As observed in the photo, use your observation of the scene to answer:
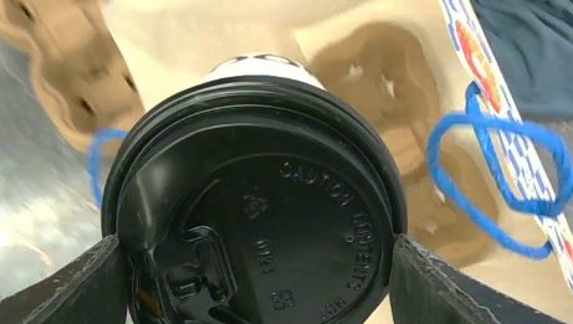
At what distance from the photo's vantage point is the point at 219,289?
0.471 feet

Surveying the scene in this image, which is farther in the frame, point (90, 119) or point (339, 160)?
point (90, 119)

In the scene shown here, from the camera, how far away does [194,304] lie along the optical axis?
5.64 inches

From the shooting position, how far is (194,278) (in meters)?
0.141

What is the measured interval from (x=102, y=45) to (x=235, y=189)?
0.378m

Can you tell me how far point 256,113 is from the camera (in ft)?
0.431

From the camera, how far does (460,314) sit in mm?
93

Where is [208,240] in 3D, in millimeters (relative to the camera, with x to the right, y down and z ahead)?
(-20, 20, 137)

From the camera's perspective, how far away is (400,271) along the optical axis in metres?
0.134

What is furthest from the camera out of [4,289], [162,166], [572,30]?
[572,30]

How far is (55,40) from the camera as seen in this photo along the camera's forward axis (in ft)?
1.460

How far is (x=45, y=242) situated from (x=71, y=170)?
0.069 metres

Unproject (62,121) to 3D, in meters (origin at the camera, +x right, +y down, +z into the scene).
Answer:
(-0.180, -0.033, 0.427)

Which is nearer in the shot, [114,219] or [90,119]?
[114,219]

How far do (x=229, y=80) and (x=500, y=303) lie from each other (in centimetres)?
8.0

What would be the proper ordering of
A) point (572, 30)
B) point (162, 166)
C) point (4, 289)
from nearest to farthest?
1. point (162, 166)
2. point (4, 289)
3. point (572, 30)

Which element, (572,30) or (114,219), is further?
(572,30)

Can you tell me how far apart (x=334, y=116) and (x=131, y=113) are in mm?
361

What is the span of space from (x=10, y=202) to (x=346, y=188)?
42.7 centimetres

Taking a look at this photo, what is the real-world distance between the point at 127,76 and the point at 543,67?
415mm

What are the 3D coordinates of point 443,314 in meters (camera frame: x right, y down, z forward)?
(0.030, 0.029, 0.102)

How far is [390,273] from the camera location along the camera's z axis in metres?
0.146

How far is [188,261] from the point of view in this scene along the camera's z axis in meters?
0.138
